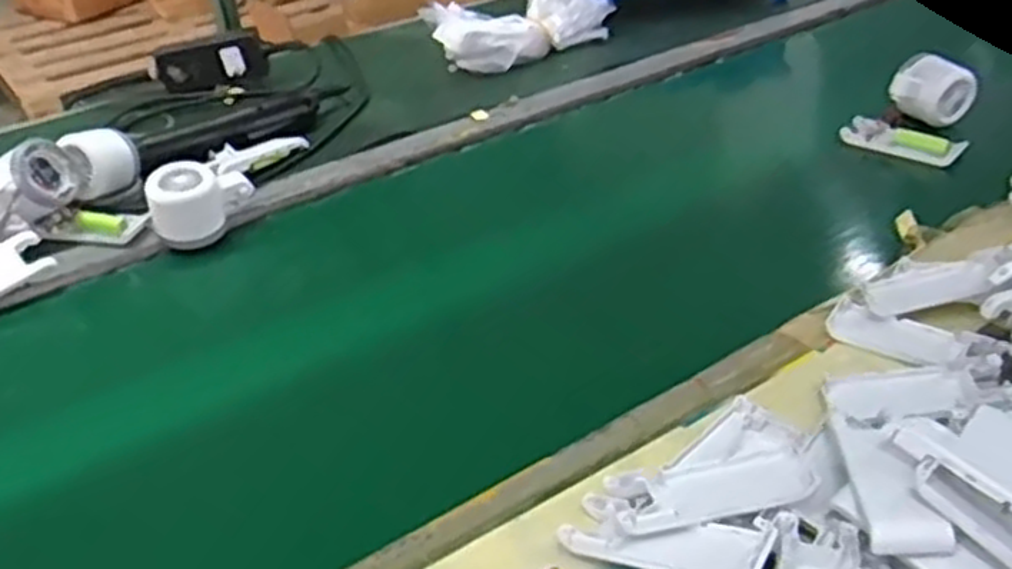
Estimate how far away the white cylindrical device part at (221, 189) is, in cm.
84.2
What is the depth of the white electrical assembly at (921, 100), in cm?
87.5
